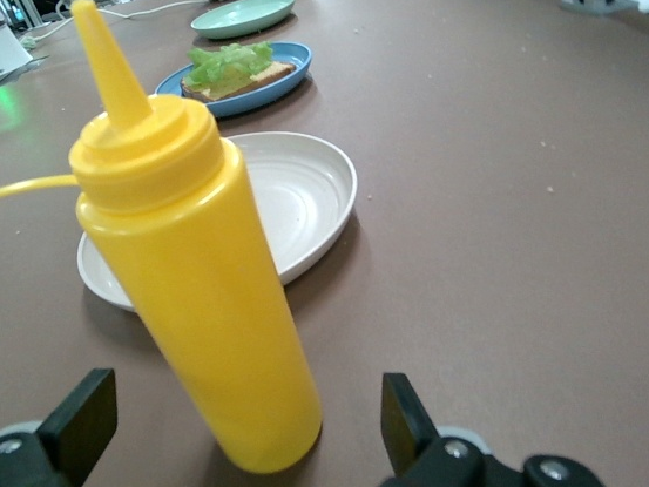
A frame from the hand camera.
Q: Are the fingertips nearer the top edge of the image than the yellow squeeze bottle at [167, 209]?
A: No.
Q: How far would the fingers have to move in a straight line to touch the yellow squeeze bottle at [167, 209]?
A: Measured at the fingertips, my distance to the yellow squeeze bottle at [167, 209] is 8.6cm.
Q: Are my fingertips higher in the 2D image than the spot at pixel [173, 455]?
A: Yes.
